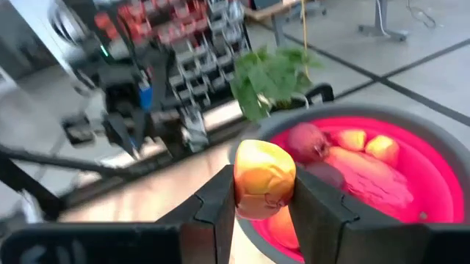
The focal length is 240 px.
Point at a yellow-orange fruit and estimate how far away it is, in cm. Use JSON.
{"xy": [263, 176], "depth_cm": 8.8}
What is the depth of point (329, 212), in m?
0.06
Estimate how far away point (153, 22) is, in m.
2.06
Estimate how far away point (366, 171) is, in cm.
22.7
